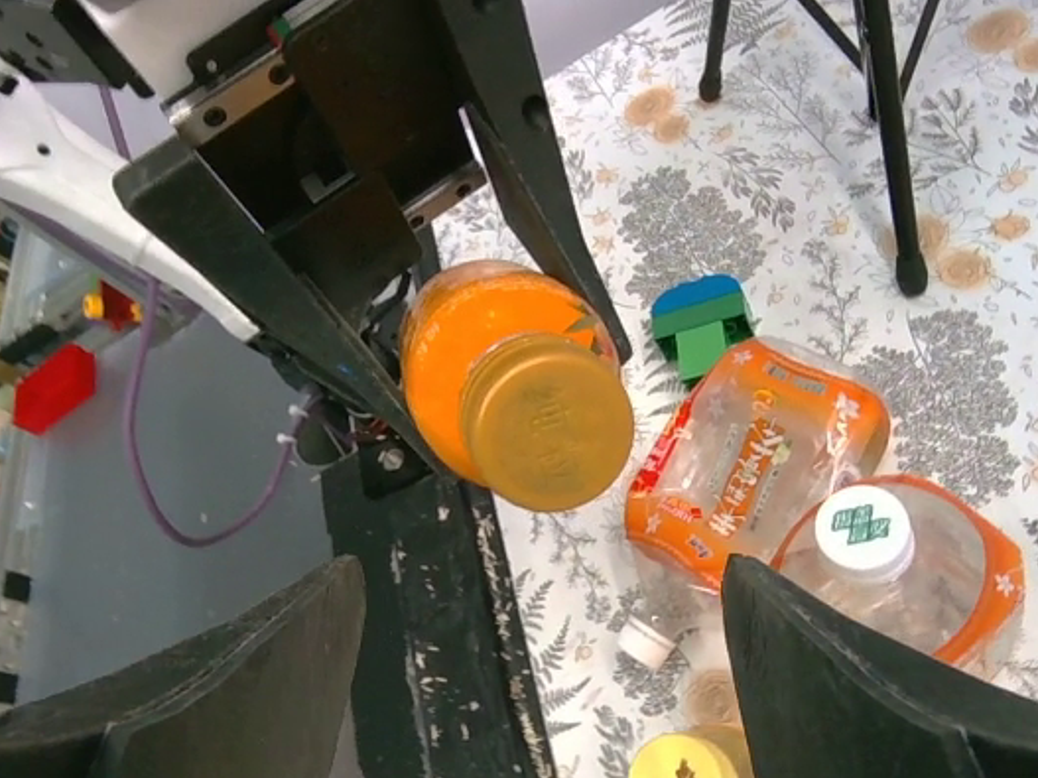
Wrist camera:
**As a shutter curtain closes across the frame starting from the right, which is hidden last, the white cap at (861, 530) or the orange bottle at (517, 398)?**
The orange bottle.

**Would the white cap at (861, 530) have to move rightward in the picture to reach its centre?**
No.

